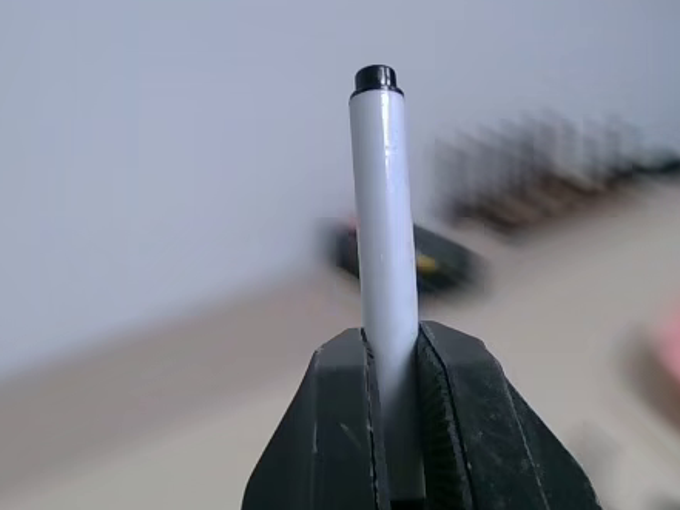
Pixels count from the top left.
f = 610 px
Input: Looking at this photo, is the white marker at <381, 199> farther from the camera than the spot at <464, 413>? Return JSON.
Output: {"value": true}
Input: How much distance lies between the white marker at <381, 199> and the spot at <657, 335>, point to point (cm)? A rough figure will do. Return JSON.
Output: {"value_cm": 48}
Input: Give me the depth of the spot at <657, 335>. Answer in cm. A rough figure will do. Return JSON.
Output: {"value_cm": 49}
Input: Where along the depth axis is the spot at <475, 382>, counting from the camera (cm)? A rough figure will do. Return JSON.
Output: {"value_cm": 7}
